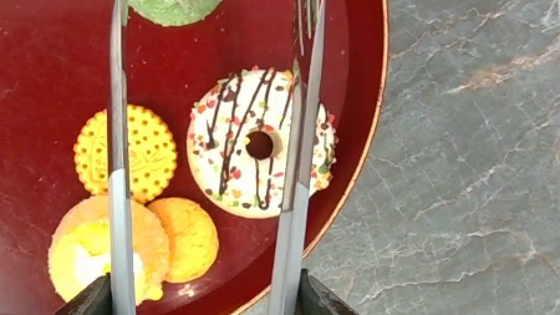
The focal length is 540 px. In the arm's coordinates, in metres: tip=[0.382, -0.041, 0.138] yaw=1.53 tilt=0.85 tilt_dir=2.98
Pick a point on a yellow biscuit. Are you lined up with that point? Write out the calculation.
Yellow biscuit: pixel (187, 223)
Going straight down, the gripper lands at: (179, 250)
Offset right in the image ≈ 0.003 m
Offset up in the image ≈ 0.013 m
Image right, in the arm's axes = (cos(yaw), sin(yaw)) = (cos(1.53), sin(1.53)) = (0.041, 0.999)
Image up, in the arm's axes = (-sin(yaw), cos(yaw)) = (-0.999, 0.041)
Move = offset right × image right + offset up × image up = 0.003 × (0.041, 0.999) + 0.013 × (-0.999, 0.041) = (-0.013, 0.004) m
Target = tip + move = (0.382, -0.041) + (-0.013, 0.004) = (0.369, -0.037) m
Length of the move = √((-0.013)² + 0.004²) = 0.014 m
Lined up (within 0.02 m)? 0.014 < 0.02, so yes
